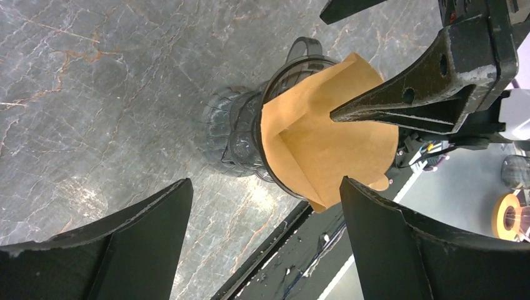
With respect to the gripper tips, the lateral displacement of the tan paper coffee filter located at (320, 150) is 4.2 cm to the right.
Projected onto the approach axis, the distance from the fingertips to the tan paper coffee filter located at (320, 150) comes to 5.3 cm.
